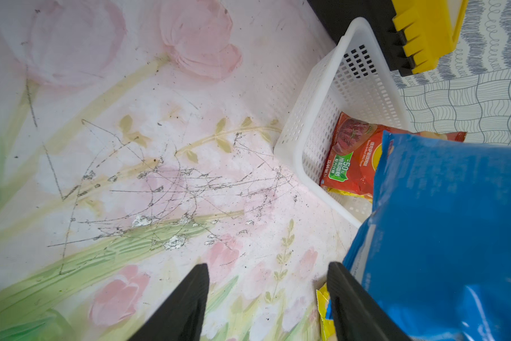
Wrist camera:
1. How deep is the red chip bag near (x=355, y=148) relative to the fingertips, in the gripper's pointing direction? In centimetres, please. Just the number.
28.5
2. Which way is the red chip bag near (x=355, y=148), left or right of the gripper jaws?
right
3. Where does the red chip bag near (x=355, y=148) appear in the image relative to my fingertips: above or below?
above
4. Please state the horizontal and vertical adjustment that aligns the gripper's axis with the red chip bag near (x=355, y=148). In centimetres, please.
right by 16.9, then down by 5.0
